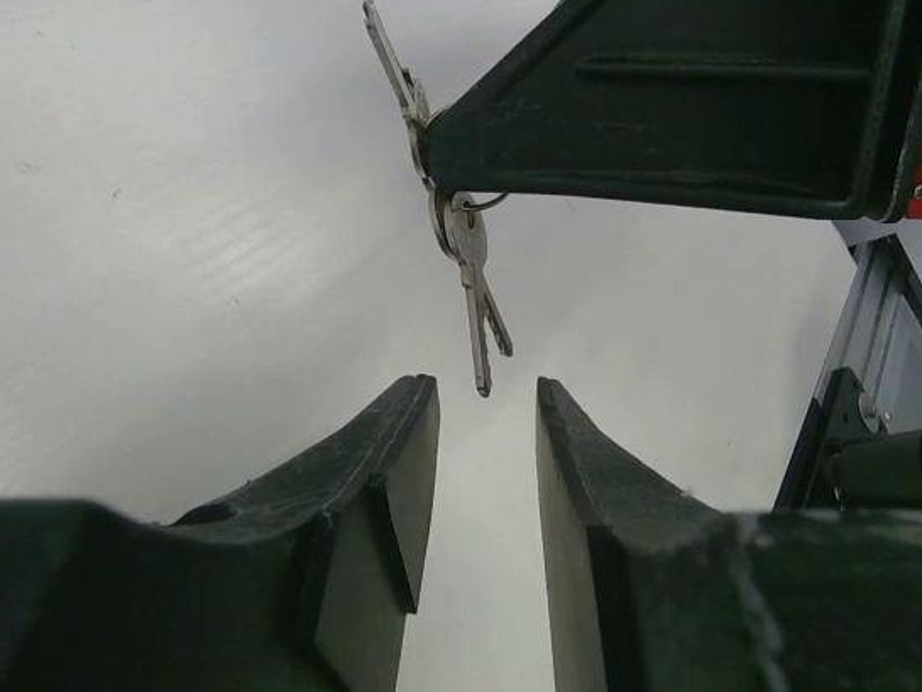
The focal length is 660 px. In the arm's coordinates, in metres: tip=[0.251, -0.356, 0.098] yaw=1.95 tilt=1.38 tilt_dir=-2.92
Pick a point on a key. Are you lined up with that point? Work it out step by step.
Key: at (466, 230)
Where the gripper would land if lowered vertically: (311, 455)
Gap right in the picture ≈ -0.010 m (measured in the arm's xy plane; from this camera angle, the point appears right of the landing spot)
Gap up in the picture ≈ 0.034 m
Picture right, in the arm's axes = (cos(yaw), sin(yaw)) = (cos(1.95), sin(1.95)) = (-0.370, 0.929)
Picture up, in the arm's axes = (-sin(yaw), cos(yaw)) = (-0.929, -0.370)
Move = gap right · picture right + gap up · picture up = -0.010 · (-0.370, 0.929) + 0.034 · (-0.929, -0.370) = (-0.028, -0.022) m
Target = tip + move = (0.251, -0.356) + (-0.028, -0.022) = (0.223, -0.378) m
Length of the move = √((-0.028)² + (-0.022)²) = 0.036 m
Lined up (within 0.02 m)? 0.036 ≥ 0.02, so no
